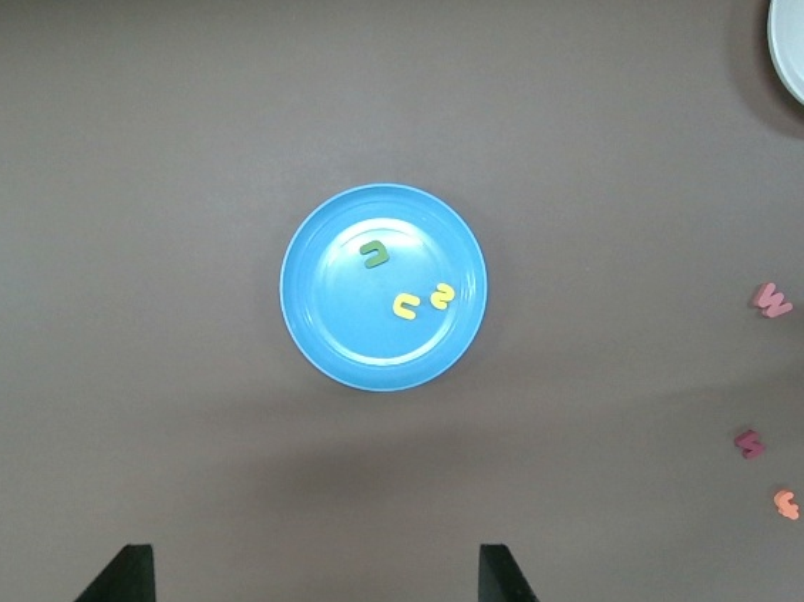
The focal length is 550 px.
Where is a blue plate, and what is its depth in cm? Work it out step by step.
Position in the image: (384, 278)
Edges: (383, 184), (383, 390)
Span in pixels = 390 - 184 = 206 px
Actual span: about 19.6 cm
Depth = focal length * actual span / span in pixels = 550 * 19.6 / 206 = 52.3 cm
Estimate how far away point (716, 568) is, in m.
0.59
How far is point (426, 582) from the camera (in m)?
0.59
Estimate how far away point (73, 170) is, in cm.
53.6
